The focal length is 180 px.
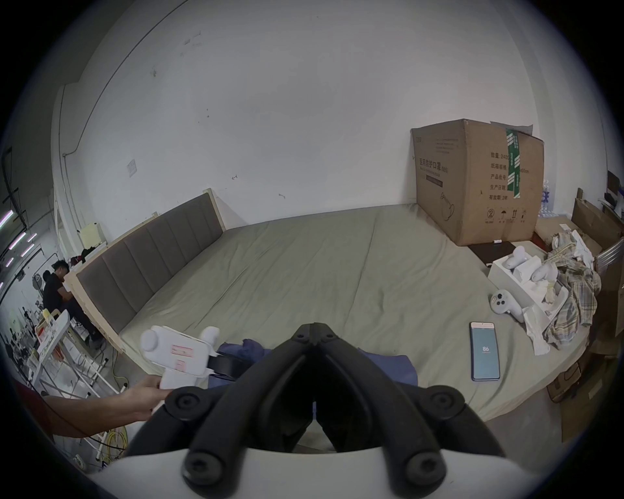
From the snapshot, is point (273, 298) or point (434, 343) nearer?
point (434, 343)

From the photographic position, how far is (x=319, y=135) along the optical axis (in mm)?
1007

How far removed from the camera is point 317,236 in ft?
3.01

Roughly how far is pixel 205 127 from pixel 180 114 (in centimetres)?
34.5

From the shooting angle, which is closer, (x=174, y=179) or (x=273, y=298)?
(x=273, y=298)

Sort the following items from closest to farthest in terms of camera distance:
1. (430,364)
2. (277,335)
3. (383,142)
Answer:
(430,364)
(277,335)
(383,142)

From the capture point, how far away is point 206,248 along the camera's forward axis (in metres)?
1.20

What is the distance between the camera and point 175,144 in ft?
3.69

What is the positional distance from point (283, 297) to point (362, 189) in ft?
2.93

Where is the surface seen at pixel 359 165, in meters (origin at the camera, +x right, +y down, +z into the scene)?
(0.304, -0.531, 1.067)

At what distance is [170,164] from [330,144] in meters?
1.41

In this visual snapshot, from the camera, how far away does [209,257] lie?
101.0 centimetres

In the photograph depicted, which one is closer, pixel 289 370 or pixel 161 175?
pixel 289 370

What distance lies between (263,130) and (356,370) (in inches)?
52.23

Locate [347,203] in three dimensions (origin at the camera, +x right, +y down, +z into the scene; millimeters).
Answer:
(241, -314, 1203)

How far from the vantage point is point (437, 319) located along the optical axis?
0.37 metres

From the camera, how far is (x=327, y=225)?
3.362 feet

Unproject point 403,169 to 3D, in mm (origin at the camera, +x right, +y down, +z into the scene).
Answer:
(586, -514, 1022)

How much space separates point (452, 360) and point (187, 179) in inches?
74.97

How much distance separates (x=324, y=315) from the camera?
1.575ft

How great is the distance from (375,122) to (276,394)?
4.112 feet

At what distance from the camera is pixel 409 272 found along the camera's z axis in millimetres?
546

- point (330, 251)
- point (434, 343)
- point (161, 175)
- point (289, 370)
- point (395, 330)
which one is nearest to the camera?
point (289, 370)
